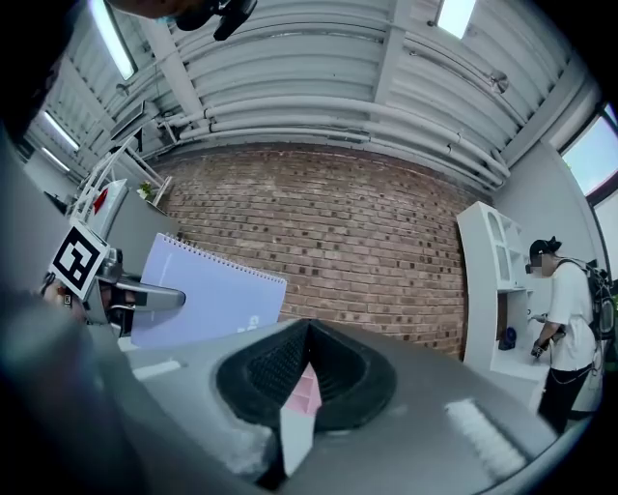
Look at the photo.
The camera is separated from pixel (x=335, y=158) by 1.176 m.
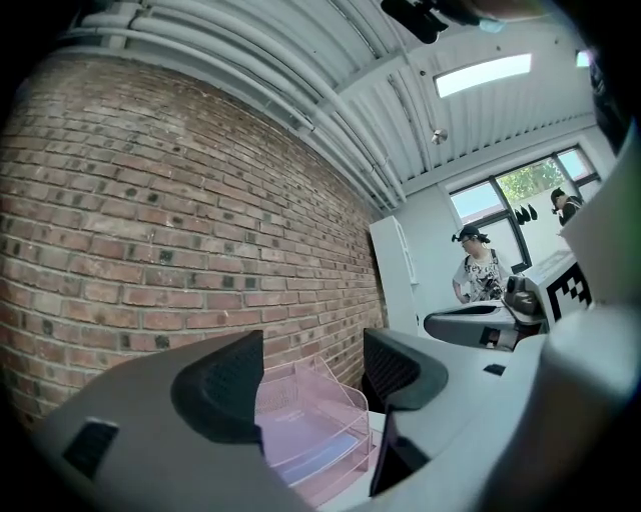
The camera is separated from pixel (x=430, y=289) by 1.832 m.
